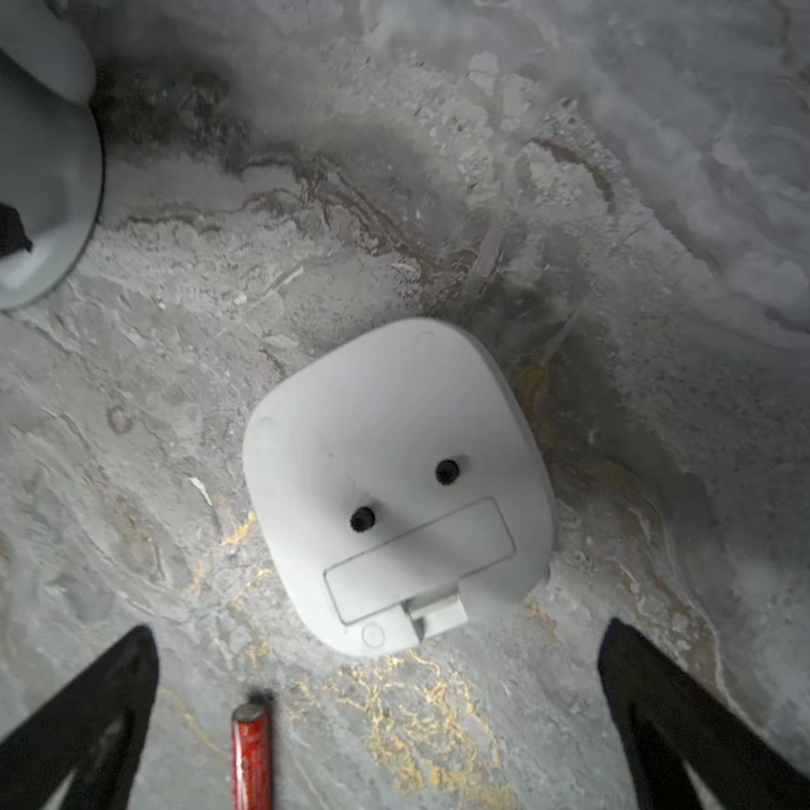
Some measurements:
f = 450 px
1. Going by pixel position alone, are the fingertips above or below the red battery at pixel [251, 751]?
above
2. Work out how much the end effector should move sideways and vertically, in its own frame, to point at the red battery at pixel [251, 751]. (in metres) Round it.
left: 0.05 and down: 0.10
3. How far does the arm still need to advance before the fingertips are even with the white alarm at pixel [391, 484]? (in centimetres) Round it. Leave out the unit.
5
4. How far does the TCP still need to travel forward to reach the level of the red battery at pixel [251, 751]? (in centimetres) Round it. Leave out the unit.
4
